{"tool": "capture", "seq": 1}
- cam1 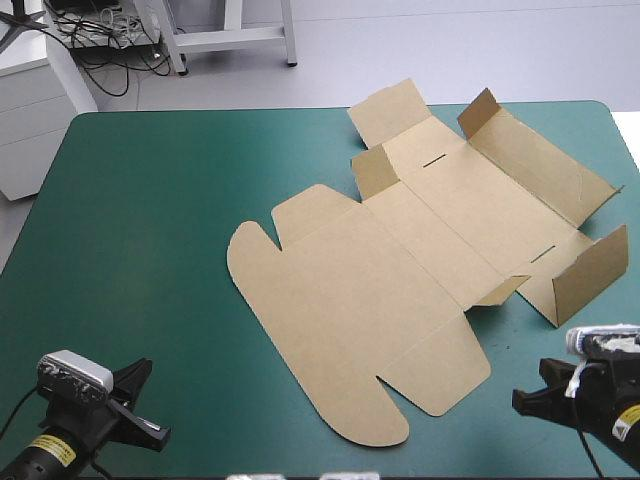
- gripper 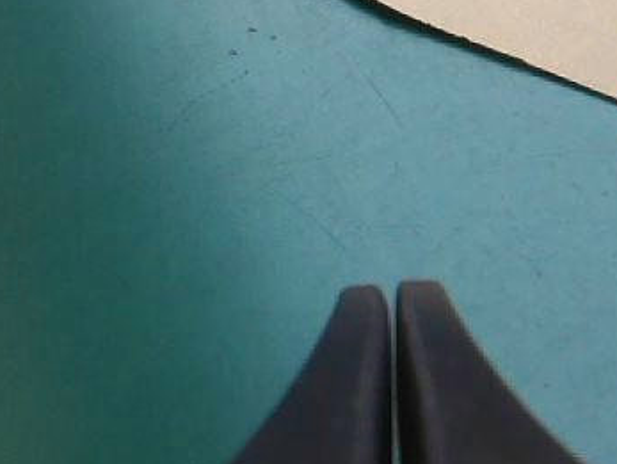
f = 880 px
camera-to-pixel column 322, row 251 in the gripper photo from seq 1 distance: 281mm
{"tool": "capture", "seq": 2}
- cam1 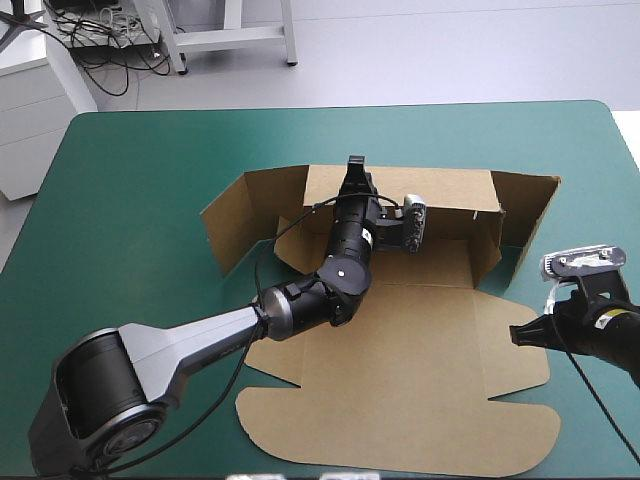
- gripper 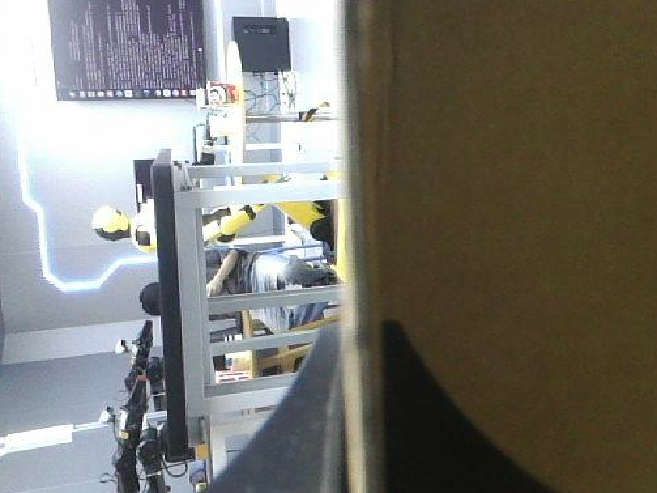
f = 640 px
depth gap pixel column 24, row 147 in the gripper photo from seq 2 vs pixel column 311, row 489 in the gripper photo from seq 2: 5500mm
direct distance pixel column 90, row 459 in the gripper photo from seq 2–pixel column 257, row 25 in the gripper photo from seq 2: 3680mm
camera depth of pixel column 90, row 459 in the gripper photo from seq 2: 4307mm
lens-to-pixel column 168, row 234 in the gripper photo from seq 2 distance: 1658mm
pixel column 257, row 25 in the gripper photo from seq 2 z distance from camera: 5663mm
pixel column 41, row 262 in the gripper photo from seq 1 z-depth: 293mm
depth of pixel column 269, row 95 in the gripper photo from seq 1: 316mm
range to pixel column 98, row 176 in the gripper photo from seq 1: 308mm
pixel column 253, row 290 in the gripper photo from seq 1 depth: 277mm
